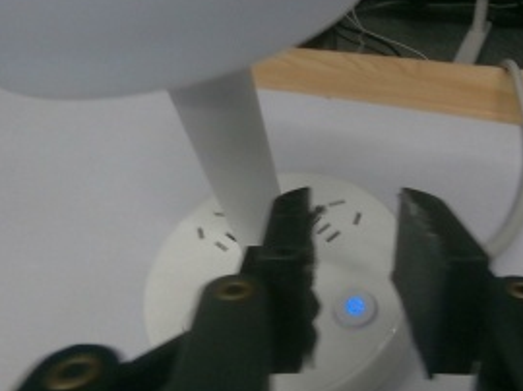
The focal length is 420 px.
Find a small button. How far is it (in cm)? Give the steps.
Position in the image: (355, 308)
Endpoints: (334, 307), (376, 307)
Apparent span = 376 - 334 = 42 px
Physical span ≈ 1.6 cm
Depth = focal length * physical span / apparent span = 420 * 1.6 / 42 = 16.0 cm
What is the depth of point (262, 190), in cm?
13.7
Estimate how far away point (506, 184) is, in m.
0.232
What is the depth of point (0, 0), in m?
0.063
